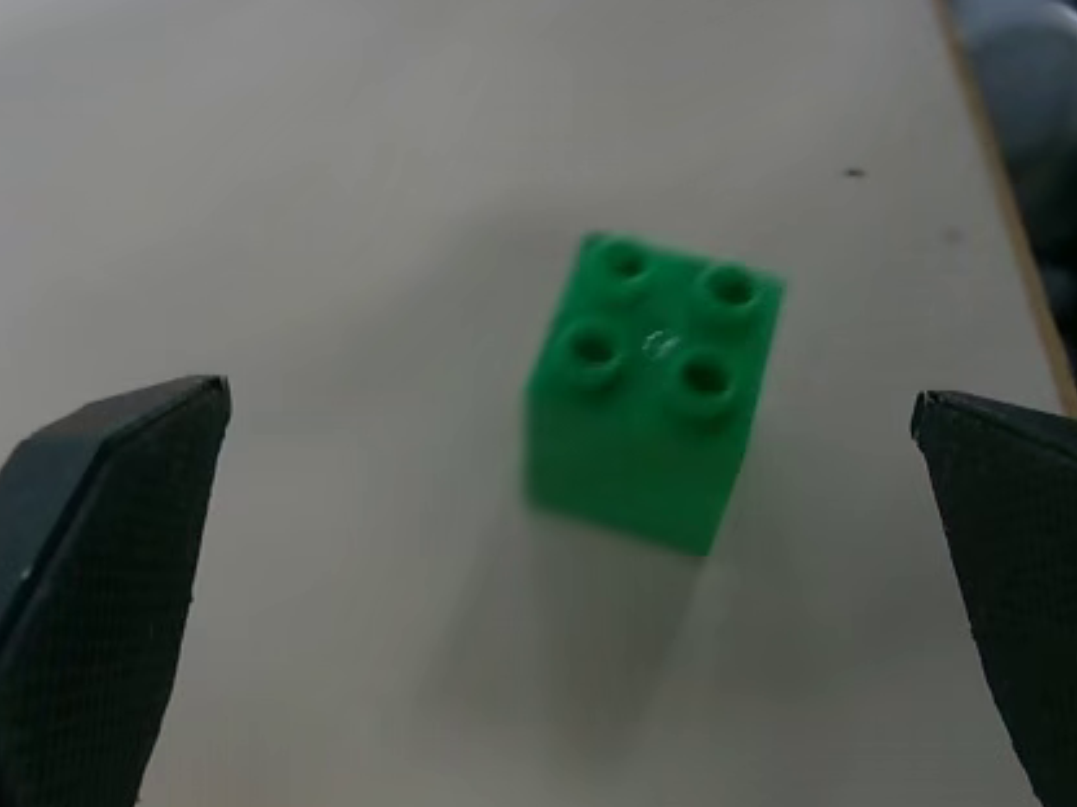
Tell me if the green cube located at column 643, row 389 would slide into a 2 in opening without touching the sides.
yep
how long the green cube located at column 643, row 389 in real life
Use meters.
around 0.043 m
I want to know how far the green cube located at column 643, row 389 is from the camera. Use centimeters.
around 13.8 cm
